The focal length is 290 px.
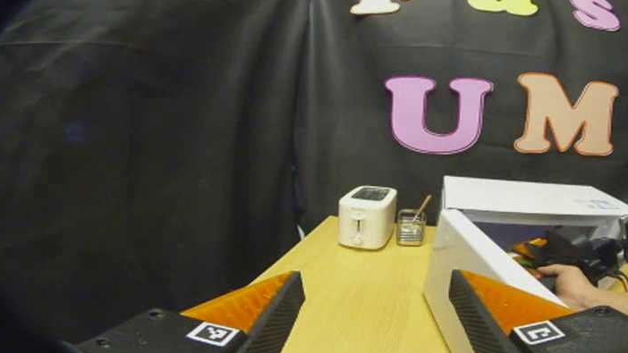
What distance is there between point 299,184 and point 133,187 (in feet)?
1.810

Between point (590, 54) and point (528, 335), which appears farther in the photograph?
point (590, 54)

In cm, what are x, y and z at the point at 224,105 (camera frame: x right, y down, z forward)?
(-23.2, -19.9, 68.1)

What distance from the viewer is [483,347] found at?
3.12 inches

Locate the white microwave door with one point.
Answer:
(451, 252)

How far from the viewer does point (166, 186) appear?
586mm

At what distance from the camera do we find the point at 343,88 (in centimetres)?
82.6

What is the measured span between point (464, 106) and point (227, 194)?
2.316ft

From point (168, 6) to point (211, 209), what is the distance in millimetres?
563

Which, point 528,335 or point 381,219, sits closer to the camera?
point 528,335

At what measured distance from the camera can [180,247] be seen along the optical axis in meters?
0.627

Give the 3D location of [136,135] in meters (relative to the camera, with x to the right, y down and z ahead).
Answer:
(-0.376, -0.089, 0.506)

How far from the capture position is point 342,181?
90.1cm

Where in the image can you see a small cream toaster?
[366,216]

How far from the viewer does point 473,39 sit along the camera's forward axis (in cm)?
63.1

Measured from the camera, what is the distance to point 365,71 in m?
0.789

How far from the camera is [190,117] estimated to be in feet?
1.993

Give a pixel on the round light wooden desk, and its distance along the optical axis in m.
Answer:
(360, 315), 0.461 m

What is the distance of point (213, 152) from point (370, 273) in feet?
1.630
